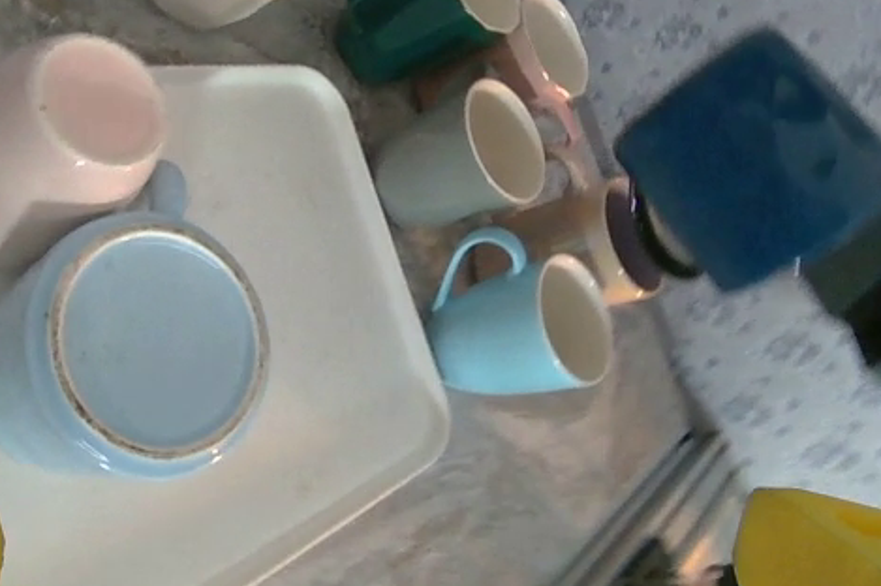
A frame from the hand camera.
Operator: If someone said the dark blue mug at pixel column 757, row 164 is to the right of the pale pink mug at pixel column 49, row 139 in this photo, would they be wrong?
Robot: no
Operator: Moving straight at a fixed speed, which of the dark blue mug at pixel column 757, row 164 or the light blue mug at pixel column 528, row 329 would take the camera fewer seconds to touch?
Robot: the dark blue mug
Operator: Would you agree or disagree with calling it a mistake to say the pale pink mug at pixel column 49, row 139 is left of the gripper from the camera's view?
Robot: disagree
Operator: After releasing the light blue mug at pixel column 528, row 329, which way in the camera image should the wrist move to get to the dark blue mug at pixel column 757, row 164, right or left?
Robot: right
